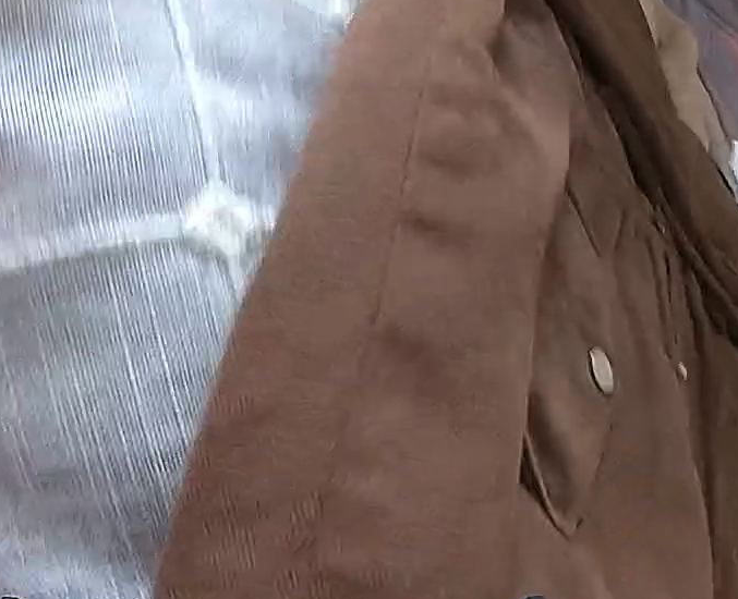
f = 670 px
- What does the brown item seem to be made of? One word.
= Fabric
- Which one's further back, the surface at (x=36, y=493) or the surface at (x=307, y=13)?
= surface at (x=307, y=13)
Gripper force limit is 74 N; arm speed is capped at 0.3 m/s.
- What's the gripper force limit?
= The gripper force limit is 74 N.
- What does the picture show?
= A brown garment with light buttons lies on a pale, striped, tufted surface.
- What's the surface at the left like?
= Whitish, finely striped and tufted
